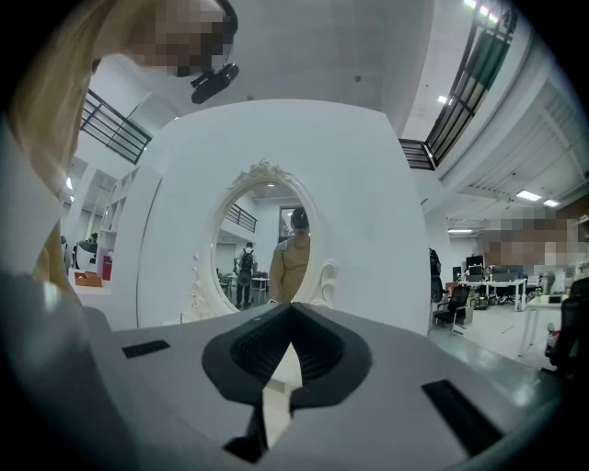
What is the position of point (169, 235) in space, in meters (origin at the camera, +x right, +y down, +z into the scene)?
(-0.802, 0.009, 0.726)

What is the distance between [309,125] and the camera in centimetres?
67.0

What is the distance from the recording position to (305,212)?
1.747 ft

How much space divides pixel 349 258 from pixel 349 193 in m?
0.25

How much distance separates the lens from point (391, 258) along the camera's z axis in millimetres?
424

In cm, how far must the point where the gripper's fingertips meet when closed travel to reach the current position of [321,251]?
37.0

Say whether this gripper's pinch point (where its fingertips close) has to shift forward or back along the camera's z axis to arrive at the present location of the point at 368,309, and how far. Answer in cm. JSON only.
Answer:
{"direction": "forward", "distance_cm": 29.2}

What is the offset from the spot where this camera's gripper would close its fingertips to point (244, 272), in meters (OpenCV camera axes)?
(-0.206, 0.112, 0.463)

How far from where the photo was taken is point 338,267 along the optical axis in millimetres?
453

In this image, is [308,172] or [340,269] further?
[308,172]

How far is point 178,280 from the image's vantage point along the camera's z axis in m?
0.62

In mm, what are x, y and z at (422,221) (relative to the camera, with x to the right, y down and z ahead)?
(504, -52, 427)

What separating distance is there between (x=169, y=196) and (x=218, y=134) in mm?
616

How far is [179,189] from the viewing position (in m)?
0.83

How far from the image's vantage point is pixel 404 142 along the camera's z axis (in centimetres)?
226.9

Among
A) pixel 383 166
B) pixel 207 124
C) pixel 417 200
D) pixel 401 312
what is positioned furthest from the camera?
pixel 207 124

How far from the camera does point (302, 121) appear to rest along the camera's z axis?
0.69m

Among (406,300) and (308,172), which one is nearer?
(406,300)

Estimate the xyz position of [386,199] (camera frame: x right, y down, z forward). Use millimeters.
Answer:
(362, -139, 479)

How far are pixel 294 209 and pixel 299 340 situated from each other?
19.90 inches

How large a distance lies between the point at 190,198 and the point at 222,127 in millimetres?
679

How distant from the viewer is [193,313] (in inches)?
19.85

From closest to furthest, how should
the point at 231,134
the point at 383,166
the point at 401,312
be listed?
1. the point at 401,312
2. the point at 383,166
3. the point at 231,134

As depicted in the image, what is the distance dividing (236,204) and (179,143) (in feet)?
4.54

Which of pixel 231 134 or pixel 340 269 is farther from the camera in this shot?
pixel 231 134

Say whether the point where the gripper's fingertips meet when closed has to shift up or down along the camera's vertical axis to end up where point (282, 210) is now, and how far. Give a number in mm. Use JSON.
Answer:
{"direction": "up", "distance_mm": 156}

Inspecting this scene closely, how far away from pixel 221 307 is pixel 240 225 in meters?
0.36
